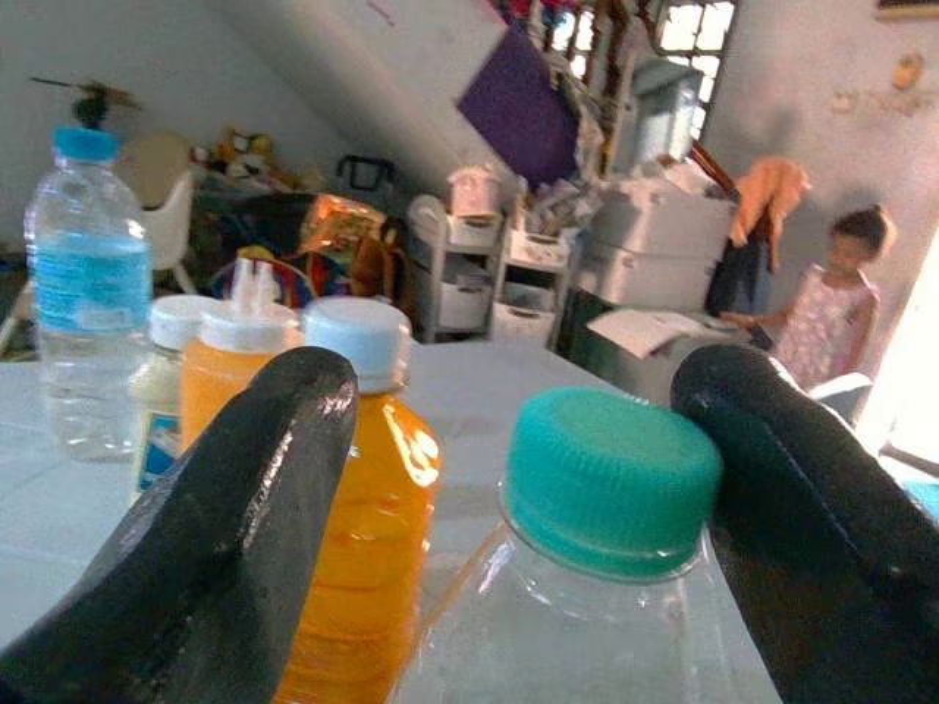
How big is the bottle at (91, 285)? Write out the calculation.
Actual span ≈ 22.9 cm
Endpoints: (74, 128), (110, 459)
Apparent span = sqrt((110 - 74)^2 + (459 - 128)^2) = 333 px
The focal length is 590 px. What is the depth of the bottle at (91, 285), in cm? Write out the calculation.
Distance = focal length * actual span / apparent span = 590 * 22.9 / 333 = 40.6 cm
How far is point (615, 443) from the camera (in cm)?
8.1
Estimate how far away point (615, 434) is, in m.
0.083
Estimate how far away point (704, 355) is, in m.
0.096
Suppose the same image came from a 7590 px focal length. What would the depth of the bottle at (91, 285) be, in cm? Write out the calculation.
Distance = focal length * actual span / apparent span = 7590 * 22.9 / 333 = 522.0 cm
